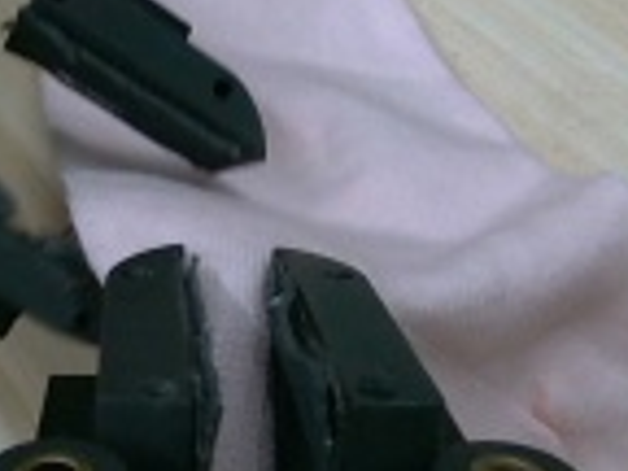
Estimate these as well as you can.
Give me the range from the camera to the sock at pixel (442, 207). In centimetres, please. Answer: 13.3 centimetres.
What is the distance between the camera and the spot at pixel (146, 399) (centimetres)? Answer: 7.3 centimetres or so.
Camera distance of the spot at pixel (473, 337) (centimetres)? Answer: About 11.2 centimetres from the camera.
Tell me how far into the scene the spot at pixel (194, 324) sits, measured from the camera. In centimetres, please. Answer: It's about 8.9 centimetres away.
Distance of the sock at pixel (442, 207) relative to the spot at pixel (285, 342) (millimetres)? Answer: Approximately 51 millimetres.
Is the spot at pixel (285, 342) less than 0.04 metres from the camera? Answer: No.
